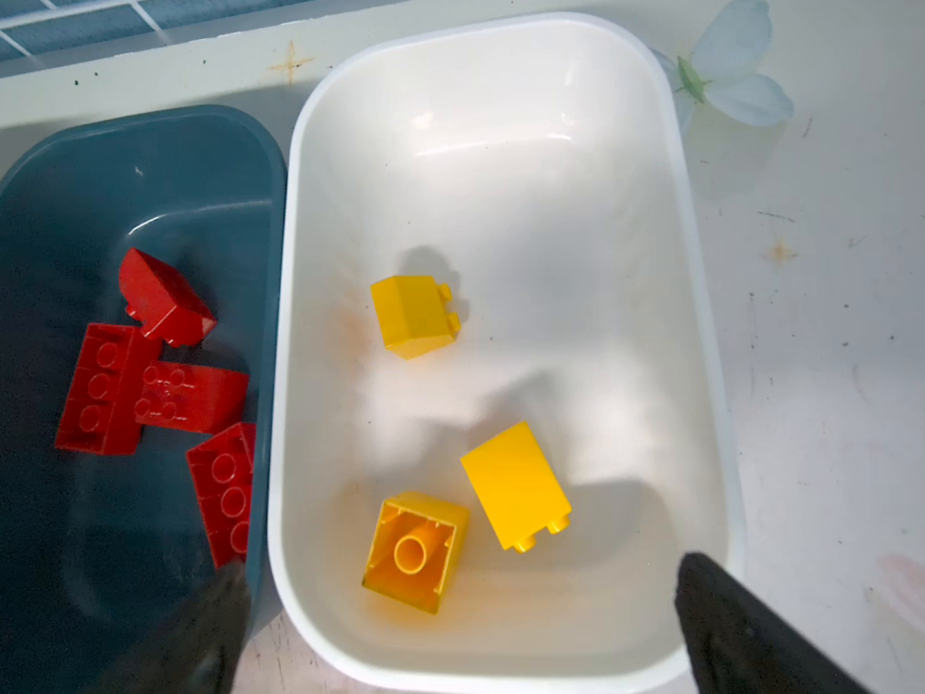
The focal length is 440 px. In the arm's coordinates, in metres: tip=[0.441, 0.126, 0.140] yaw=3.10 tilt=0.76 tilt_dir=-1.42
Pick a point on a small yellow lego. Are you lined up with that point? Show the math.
Small yellow lego: pixel (510, 473)
Where the gripper would land, going straight down: (493, 522)
Offset right in the image ≈ 0.007 m
Offset up in the image ≈ 0.018 m
Image right, in the arm's axes = (cos(yaw), sin(yaw)) = (cos(3.10), sin(3.10)) = (-0.999, 0.042)
Image up, in the arm's axes = (-sin(yaw), cos(yaw)) = (-0.042, -0.999)
Move = offset right × image right + offset up × image up = 0.007 × (-0.999, 0.042) + 0.018 × (-0.042, -0.999) = (-0.008, -0.018) m
Target = tip + move = (0.441, 0.126) + (-0.008, -0.018) = (0.433, 0.108) m
Distance to move = √((-0.008)² + (-0.018)²) = 0.01970 m
Lined up (within 0.02 m)? 0.01970 < 0.02, so yes
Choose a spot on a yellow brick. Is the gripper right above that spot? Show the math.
Yellow brick: pixel (419, 327)
Where the gripper would land, going straight down: (493, 522)
Offset right in the image ≈ -0.033 m
Offset up in the image ≈ 0.080 m
Image right, in the arm's axes = (cos(yaw), sin(yaw)) = (cos(3.10), sin(3.10)) = (-0.999, 0.042)
Image up, in the arm's axes = (-sin(yaw), cos(yaw)) = (-0.042, -0.999)
Move = offset right × image right + offset up × image up = -0.033 × (-0.999, 0.042) + 0.080 × (-0.042, -0.999) = (0.030, -0.081) m
Target = tip + move = (0.441, 0.126) + (0.030, -0.081) = (0.471, 0.045) m
Distance to move = √(0.030² + (-0.081)²) = 0.086 m
Lined up (within 0.02 m)? 0.086 ≥ 0.02, so no
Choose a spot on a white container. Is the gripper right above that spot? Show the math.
White container: pixel (488, 165)
Where the gripper would land, going straight down: (493, 522)
Offset right in the image ≈ 0.000 m
Offset up in the image ≈ 0.174 m
Image right, in the arm's axes = (cos(yaw), sin(yaw)) = (cos(3.10), sin(3.10)) = (-0.999, 0.042)
Image up, in the arm's axes = (-sin(yaw), cos(yaw)) = (-0.042, -0.999)
Move = offset right × image right + offset up × image up = 0.000 × (-0.999, 0.042) + 0.174 × (-0.042, -0.999) = (-0.007, -0.174) m
Target = tip + move = (0.441, 0.126) + (-0.007, -0.174) = (0.434, -0.048) m
Distance to move = √((-0.007)² + (-0.174)²) = 0.174 m
Lined up (within 0.02 m)? 0.174 ≥ 0.02, so no
